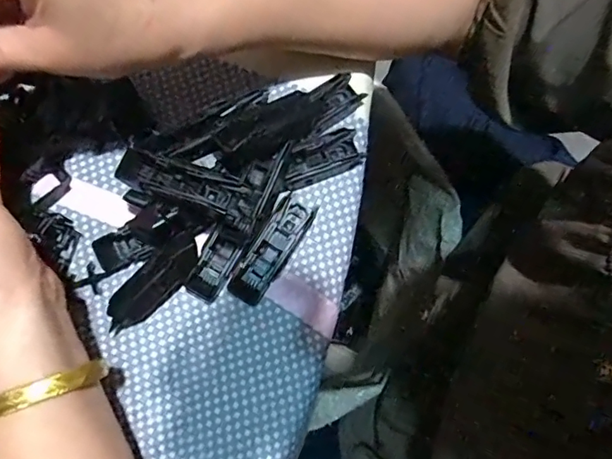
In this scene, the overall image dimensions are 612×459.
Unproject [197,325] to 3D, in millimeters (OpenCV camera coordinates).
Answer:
(-62, 55, 286)

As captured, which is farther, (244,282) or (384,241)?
(384,241)

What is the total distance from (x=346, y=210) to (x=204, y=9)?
5.23 inches

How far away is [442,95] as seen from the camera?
528 mm

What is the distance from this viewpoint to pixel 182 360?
0.282m

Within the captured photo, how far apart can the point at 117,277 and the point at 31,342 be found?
0.314ft

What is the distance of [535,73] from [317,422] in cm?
35.7

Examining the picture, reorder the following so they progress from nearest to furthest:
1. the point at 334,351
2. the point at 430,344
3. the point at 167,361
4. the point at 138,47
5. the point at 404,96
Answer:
the point at 138,47, the point at 167,361, the point at 430,344, the point at 404,96, the point at 334,351

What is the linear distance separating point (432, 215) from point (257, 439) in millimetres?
364

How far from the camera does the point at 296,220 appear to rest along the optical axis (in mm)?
293

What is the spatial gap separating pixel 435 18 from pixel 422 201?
0.298 meters

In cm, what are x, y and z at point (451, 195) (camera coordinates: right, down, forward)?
(15.5, -3.6, 53.7)

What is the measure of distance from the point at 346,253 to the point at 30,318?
0.165m

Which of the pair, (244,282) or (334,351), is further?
(334,351)

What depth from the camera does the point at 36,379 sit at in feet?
0.646

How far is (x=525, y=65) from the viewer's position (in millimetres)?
291

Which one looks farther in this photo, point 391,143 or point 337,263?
point 391,143

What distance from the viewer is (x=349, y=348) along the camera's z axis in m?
0.829

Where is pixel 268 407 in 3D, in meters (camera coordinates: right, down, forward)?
(-0.021, 0.098, 0.275)

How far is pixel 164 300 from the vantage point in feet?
0.946

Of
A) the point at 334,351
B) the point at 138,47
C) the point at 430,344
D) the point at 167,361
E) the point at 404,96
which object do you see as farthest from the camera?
the point at 334,351

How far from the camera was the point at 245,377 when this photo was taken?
0.914ft

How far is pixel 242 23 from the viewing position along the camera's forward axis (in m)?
0.247
